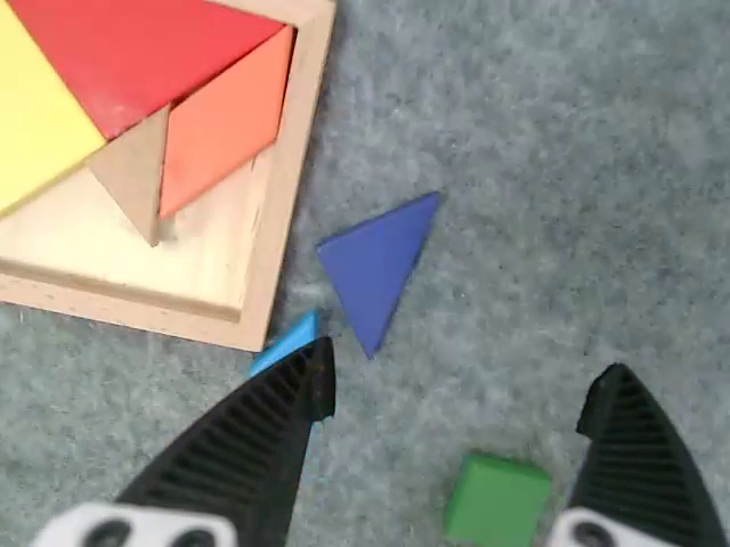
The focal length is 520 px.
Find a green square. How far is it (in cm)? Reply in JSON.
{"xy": [496, 499], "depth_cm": 20.9}
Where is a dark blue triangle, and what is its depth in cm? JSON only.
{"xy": [376, 264], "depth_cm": 18.7}
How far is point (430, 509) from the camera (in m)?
0.22
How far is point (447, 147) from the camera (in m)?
0.18
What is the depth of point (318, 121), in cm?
18.1
